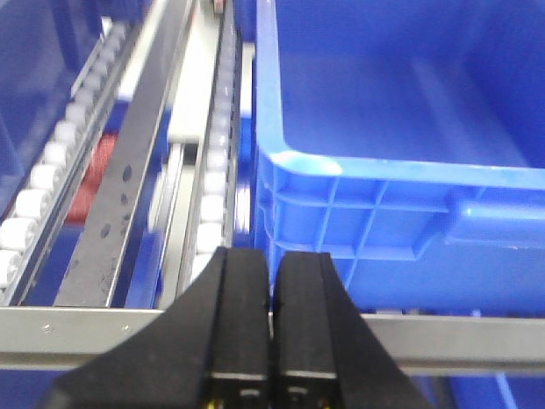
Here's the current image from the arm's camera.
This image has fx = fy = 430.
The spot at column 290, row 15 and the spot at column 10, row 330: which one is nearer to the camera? The spot at column 10, row 330.
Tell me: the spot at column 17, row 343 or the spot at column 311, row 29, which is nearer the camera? The spot at column 17, row 343.
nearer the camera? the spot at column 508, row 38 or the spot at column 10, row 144 The spot at column 10, row 144.
